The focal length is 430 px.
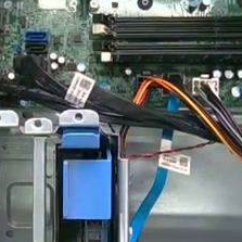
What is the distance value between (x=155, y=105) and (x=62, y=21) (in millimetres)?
98

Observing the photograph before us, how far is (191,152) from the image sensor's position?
355mm

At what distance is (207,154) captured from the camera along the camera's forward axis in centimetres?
35.5

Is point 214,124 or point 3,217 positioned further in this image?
point 3,217

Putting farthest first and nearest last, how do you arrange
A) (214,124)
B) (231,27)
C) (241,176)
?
(241,176)
(231,27)
(214,124)

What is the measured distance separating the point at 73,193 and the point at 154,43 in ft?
0.574

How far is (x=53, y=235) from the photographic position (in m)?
0.192

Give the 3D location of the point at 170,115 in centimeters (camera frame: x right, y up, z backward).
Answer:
(3.2, 0.3, -28.6)

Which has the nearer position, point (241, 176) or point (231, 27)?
point (231, 27)

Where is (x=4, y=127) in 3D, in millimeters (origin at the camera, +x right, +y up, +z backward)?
(-52, -3, -189)

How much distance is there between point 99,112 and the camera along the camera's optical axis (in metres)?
0.271

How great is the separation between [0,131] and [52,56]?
13.8cm

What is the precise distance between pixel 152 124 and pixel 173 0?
0.115m

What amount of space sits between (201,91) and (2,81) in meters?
0.138

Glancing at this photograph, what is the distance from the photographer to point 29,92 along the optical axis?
0.903 ft

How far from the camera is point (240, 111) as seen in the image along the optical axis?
0.346 meters

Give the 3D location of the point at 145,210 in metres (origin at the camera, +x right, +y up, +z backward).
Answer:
(0.016, -0.060, -0.290)

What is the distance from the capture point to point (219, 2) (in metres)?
0.341

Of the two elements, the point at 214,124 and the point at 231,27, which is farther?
the point at 231,27

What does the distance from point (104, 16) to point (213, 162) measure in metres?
0.144

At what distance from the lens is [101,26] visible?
31.6cm

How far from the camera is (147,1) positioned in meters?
0.337

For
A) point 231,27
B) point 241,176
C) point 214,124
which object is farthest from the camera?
point 241,176
